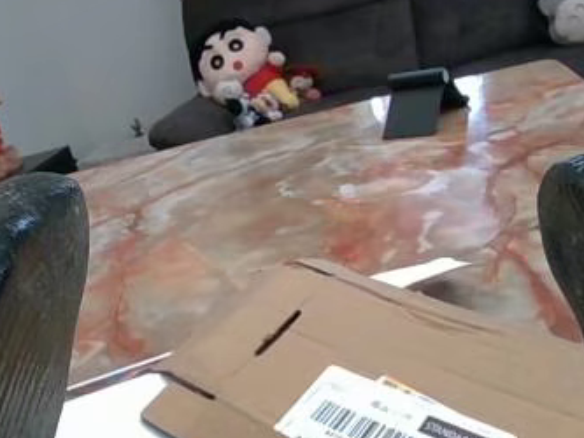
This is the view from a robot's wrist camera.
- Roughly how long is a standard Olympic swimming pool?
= A standard Olympic swimming pool is 50 metres long.
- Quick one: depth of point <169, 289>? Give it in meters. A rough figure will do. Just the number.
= 0.60
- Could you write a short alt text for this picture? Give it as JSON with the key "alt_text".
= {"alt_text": "A glossy table seen between two dark gripper fingers, with packaging in front and soft toys on a dark sofa behind."}
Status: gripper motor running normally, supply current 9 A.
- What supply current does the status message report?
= 9 A
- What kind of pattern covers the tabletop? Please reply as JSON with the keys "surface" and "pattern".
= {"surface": "tabletop", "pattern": "marbled, with swirls and veins"}
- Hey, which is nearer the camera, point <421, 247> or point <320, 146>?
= point <421, 247>
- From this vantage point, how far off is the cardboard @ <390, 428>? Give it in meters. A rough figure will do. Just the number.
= 0.32
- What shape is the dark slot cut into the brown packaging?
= A long, narrow slit
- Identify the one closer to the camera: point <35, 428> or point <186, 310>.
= point <35, 428>
